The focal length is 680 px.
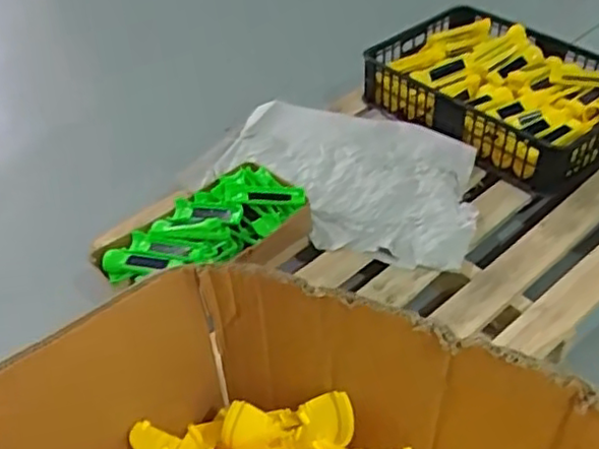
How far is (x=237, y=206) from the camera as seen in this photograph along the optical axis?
133.7 centimetres

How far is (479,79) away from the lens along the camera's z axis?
1586 mm

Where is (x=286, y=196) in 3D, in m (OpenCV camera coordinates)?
(-0.027, -0.056, 1.361)

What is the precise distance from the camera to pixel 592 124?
1.458 meters

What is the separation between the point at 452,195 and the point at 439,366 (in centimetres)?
102.2

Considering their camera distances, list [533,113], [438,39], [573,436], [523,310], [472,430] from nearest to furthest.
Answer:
1. [573,436]
2. [472,430]
3. [523,310]
4. [533,113]
5. [438,39]

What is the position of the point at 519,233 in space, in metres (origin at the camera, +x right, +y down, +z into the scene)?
(0.471, 0.019, 1.485)

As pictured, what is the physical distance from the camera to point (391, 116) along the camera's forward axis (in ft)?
5.267

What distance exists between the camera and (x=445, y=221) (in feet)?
4.553

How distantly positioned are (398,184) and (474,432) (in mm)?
1016

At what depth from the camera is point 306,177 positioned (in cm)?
150.6

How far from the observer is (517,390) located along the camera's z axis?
16.63 inches

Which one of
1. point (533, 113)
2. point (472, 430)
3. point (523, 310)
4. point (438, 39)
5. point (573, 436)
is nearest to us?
point (573, 436)

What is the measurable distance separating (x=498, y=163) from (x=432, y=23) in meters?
0.446

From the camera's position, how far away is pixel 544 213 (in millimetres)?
1463

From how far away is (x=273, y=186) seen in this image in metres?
1.367

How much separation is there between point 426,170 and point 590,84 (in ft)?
1.397

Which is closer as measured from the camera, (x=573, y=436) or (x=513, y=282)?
(x=573, y=436)

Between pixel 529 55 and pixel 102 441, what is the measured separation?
4.637ft

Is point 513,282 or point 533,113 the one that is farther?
point 533,113

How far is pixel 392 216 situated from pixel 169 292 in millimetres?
969

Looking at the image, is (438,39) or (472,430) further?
(438,39)

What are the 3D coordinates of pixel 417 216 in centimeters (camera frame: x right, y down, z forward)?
(24.0, -1.5, 140.1)
